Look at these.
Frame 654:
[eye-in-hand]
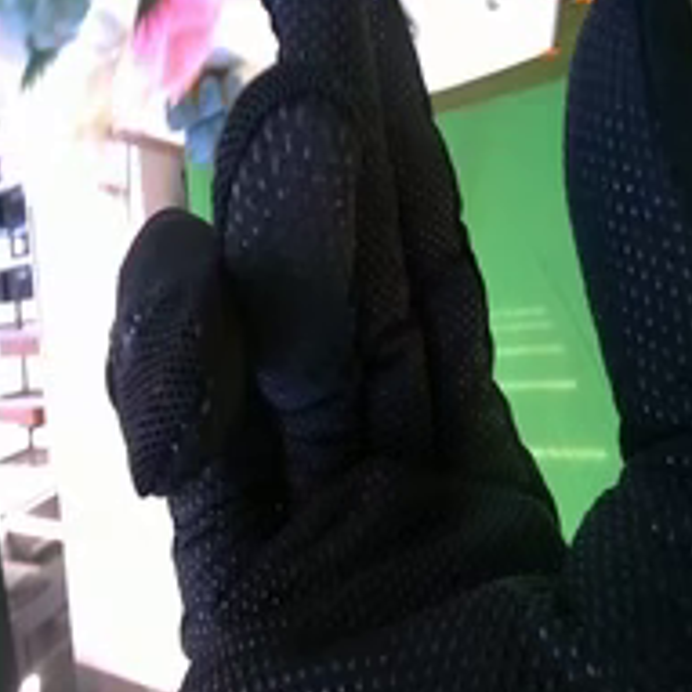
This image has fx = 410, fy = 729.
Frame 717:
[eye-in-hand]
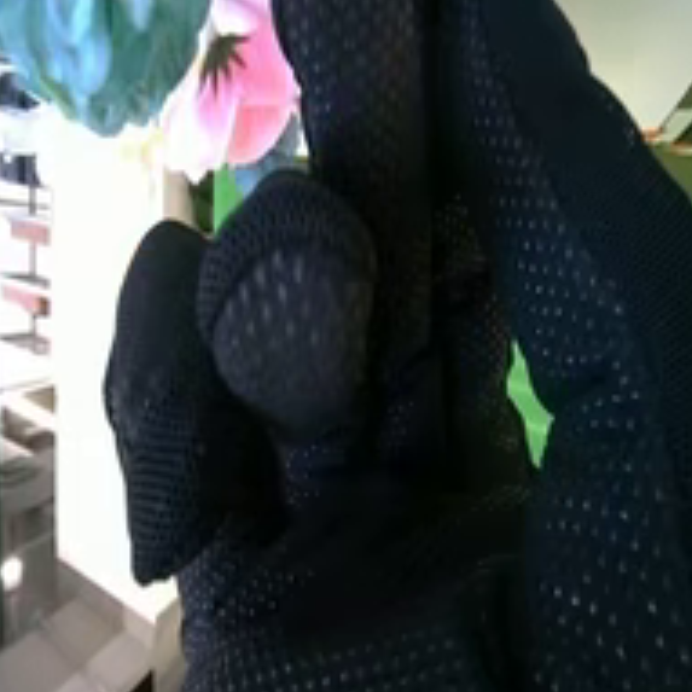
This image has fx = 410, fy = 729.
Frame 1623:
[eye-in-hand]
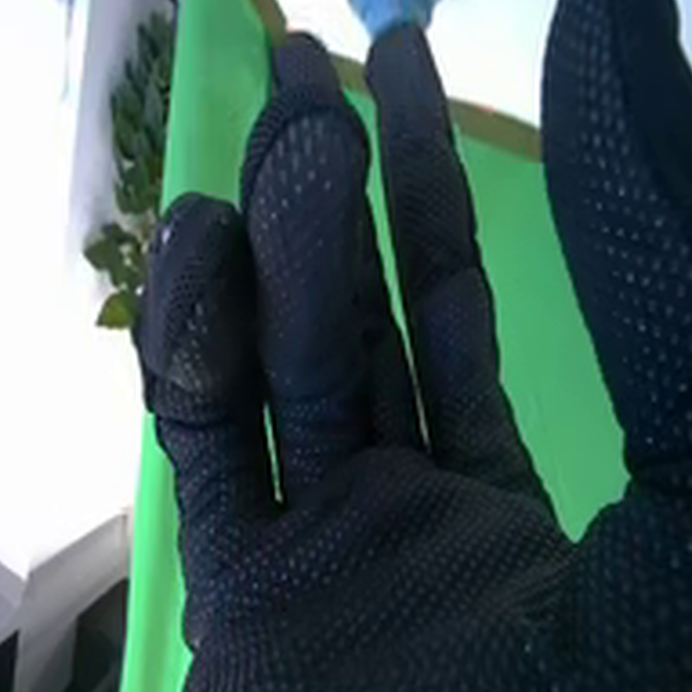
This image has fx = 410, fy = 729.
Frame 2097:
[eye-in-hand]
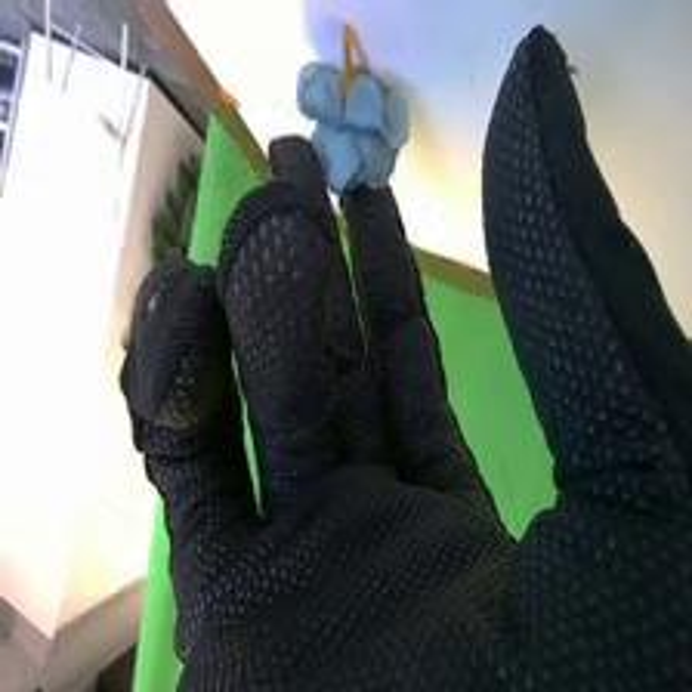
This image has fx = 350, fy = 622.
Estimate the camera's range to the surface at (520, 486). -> About 63 centimetres.
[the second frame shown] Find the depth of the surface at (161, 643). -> About 320 centimetres.
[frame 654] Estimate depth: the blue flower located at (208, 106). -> About 23 centimetres.
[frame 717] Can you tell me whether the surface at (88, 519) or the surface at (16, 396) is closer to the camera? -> The surface at (88, 519).
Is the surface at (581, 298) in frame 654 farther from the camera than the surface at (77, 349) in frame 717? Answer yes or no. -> No.
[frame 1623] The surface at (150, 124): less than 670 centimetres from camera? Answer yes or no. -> Yes.
